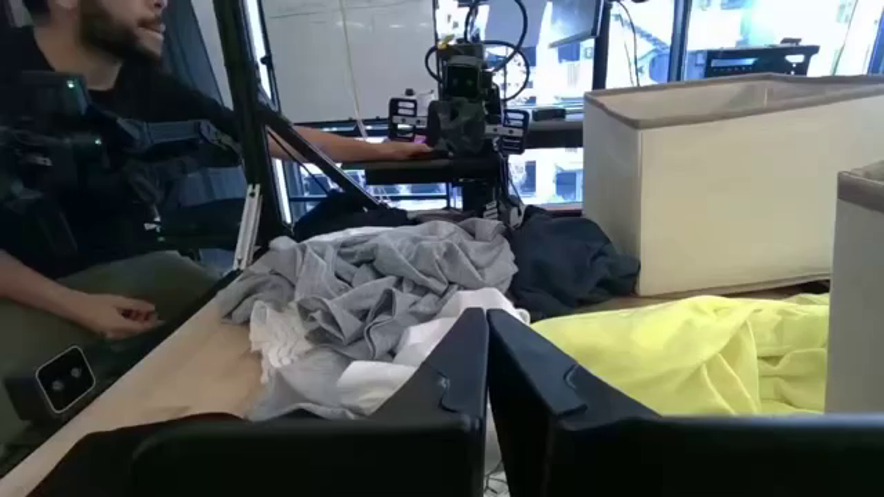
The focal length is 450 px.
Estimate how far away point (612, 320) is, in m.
0.363
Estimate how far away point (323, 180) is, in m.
0.776
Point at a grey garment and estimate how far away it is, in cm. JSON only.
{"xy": [366, 285], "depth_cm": 42.0}
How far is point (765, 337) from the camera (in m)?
0.365
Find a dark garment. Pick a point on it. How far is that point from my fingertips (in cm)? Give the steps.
Where the fingertips would meet: pixel (493, 325), depth ≈ 10.9 cm
Dark garment: pixel (575, 274), depth ≈ 46.4 cm
Ahead = object depth - fingertip depth = 46.4 - 10.9 = 35.5 cm
Right of the fingertips ≈ 11.9 cm
Down from the fingertips ≈ 0.7 cm
Total distance = sqrt(ahead^2 + right^2 + down^2) = sqrt(35.5^2 + 11.9^2 + 0.7^2) = 37.4 cm
